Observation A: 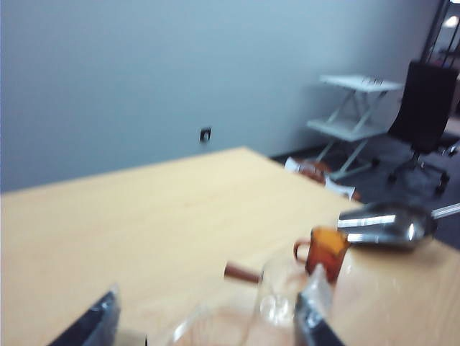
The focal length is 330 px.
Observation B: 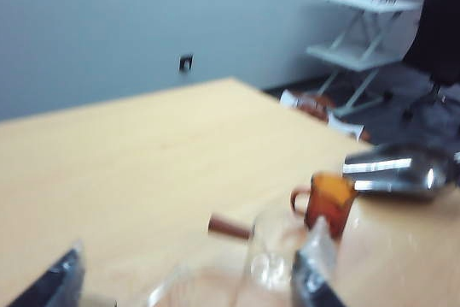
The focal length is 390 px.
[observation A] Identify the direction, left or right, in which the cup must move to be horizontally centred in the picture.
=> Left
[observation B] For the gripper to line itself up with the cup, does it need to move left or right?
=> Right
